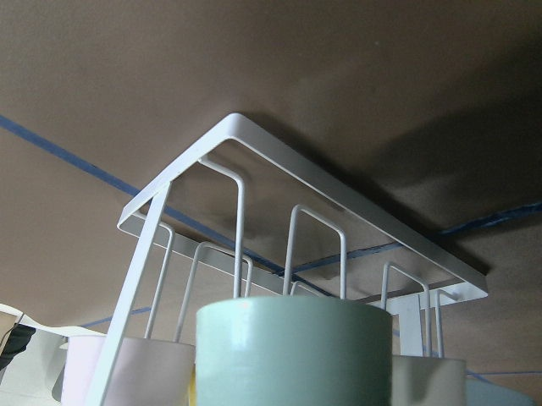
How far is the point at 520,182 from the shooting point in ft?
0.63

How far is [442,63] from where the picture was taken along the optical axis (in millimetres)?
143

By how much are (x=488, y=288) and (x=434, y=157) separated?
0.17 metres

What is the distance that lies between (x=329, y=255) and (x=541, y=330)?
0.24m

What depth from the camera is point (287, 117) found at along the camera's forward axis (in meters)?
0.17

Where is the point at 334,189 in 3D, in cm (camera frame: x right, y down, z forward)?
(3.2, -0.8, 20.1)

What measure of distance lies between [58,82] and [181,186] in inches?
3.29

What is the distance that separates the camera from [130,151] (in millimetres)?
208

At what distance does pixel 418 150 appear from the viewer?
0.18 meters

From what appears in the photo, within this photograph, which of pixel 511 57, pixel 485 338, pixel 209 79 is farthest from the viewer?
pixel 485 338

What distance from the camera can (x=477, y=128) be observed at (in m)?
0.17

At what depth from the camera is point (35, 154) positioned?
219mm

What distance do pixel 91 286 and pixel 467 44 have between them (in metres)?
0.39

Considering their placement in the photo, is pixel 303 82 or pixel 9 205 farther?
pixel 9 205

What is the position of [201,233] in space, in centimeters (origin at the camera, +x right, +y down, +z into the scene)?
(-5.0, 2.0, 27.9)

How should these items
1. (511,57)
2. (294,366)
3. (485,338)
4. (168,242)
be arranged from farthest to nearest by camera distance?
(485,338), (168,242), (511,57), (294,366)

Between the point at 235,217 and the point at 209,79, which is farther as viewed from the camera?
the point at 235,217

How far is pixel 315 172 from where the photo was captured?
19.6 cm

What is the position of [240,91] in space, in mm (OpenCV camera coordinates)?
(-13, -47, 165)

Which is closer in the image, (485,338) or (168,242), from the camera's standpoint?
(168,242)

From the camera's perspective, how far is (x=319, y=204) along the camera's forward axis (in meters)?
0.23

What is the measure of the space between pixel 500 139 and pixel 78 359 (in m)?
0.24

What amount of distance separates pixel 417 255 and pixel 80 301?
0.38 m
